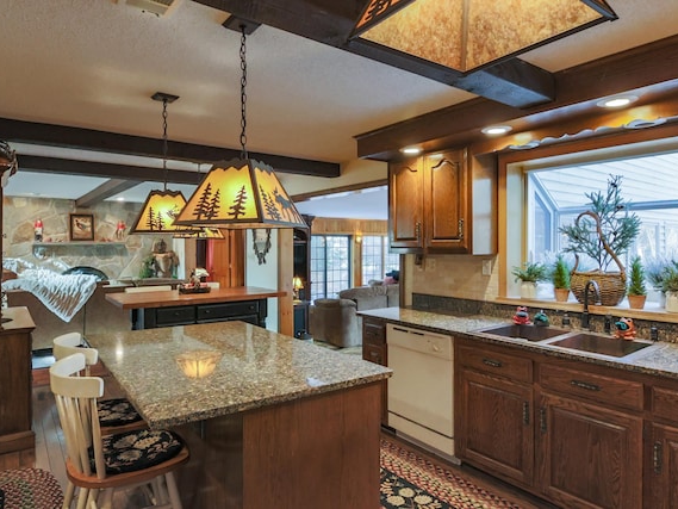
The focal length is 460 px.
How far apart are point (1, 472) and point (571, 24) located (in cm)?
382

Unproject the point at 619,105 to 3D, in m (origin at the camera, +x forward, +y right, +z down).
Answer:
(2.31, 1.42, -0.76)

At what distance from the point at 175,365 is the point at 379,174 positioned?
116 inches

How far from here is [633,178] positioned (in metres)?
2.90

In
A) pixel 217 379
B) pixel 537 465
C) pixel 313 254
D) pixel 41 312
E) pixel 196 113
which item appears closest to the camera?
pixel 217 379

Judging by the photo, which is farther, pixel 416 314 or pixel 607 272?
pixel 416 314

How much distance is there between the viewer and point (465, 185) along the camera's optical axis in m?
3.18

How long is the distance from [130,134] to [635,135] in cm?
360

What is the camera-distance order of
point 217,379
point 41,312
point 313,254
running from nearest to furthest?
point 217,379 < point 41,312 < point 313,254

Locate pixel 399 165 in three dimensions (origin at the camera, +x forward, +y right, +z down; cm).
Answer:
(367, 49, -72)

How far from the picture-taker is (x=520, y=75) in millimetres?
2161

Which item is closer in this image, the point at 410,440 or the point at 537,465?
the point at 537,465

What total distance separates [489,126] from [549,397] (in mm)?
1574

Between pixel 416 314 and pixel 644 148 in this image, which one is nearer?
pixel 644 148

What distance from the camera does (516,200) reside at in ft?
11.1

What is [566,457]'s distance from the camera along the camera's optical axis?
91.0 inches

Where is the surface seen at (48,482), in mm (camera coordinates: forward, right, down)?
(2847, -1771, 1388)

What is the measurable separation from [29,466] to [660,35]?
168 inches

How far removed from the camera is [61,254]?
9.01m

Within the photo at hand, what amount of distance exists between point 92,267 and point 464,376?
8.61m

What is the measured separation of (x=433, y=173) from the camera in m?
3.40

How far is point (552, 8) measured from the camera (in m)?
1.03

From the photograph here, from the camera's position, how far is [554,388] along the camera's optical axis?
2.36 meters
